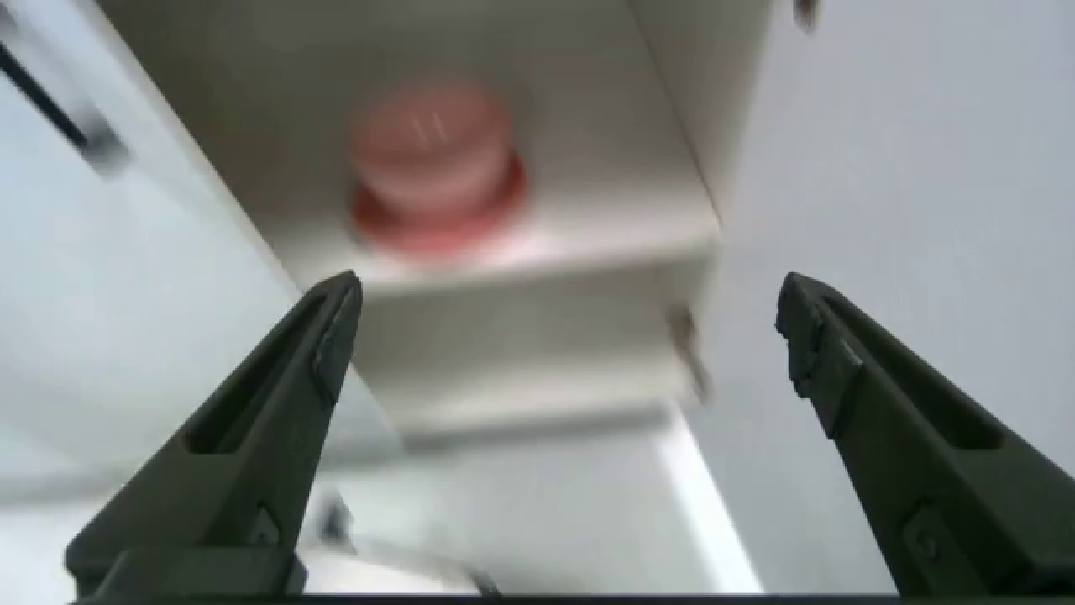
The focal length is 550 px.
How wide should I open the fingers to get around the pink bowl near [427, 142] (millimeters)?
136 mm

